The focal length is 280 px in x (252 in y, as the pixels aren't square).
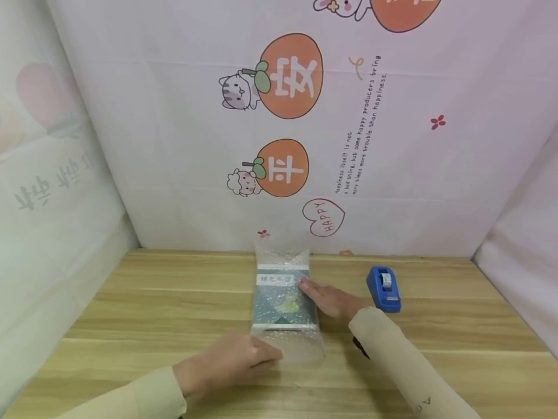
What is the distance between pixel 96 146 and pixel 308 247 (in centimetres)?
60.1

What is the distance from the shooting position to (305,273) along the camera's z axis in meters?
0.730

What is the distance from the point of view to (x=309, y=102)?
1.815 ft

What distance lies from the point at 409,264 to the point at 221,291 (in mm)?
544

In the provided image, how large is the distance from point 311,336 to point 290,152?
438 mm

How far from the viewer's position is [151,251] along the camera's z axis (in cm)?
81.6

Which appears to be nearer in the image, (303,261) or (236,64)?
(236,64)

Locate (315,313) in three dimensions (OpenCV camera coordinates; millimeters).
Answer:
(83, 261, 626)

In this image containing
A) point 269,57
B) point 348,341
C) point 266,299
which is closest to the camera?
point 269,57

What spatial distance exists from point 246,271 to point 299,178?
0.310 m

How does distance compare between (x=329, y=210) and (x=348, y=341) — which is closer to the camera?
(x=348, y=341)

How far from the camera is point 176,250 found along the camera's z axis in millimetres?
826

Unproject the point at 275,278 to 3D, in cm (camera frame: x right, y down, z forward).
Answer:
(-0.8, 19.7, 71.5)

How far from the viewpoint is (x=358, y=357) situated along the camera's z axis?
0.541 metres

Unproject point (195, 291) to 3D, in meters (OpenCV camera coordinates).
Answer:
(-0.201, 0.220, 0.669)

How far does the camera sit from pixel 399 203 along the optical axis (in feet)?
2.313

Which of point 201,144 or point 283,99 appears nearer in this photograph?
point 283,99

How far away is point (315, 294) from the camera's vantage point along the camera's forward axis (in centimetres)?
57.5

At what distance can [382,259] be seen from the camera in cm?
82.6

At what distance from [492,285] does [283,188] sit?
0.616 m

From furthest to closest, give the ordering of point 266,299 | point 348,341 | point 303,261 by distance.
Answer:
point 303,261, point 266,299, point 348,341

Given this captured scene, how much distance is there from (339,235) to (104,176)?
62.9 cm

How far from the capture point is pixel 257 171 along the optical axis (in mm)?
652
